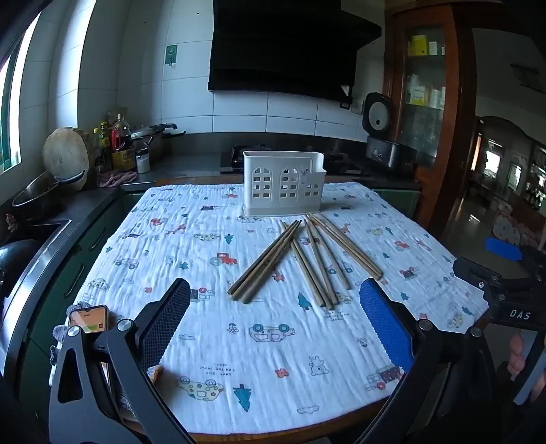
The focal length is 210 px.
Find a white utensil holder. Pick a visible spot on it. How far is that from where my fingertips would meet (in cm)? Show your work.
Where the fingertips would meet: at (275, 275), depth ≈ 13.1 cm
White utensil holder: at (283, 182), depth ≈ 46.8 cm
Ahead = object depth - fingertip depth = 46.8 - 13.1 = 33.7 cm
Right of the fingertips ≈ 1.8 cm
Down from the fingertips ≈ -12.0 cm
Total distance = √(ahead² + right² + down²) = √(33.7² + 1.8² + (-12.0)²) = 35.8 cm
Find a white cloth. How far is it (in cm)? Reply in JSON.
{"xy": [315, 364], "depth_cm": 19.7}
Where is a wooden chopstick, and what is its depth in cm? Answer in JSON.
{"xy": [336, 267], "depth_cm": 34.4}
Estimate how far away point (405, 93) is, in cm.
108.0
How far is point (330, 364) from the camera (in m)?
0.196
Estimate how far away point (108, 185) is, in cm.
65.5
